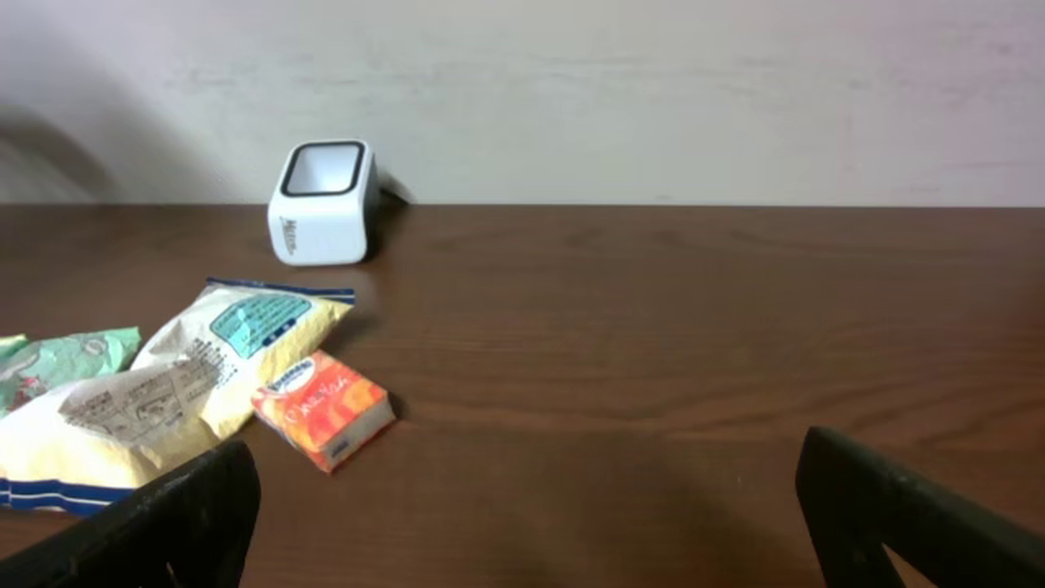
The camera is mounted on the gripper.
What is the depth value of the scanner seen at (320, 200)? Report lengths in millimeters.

I'd estimate 485 mm.

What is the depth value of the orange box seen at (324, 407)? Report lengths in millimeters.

I'd estimate 303 mm.

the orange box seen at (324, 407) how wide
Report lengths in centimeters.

About 5.3 cm.

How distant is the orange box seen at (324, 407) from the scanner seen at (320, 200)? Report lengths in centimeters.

About 24.6 cm.

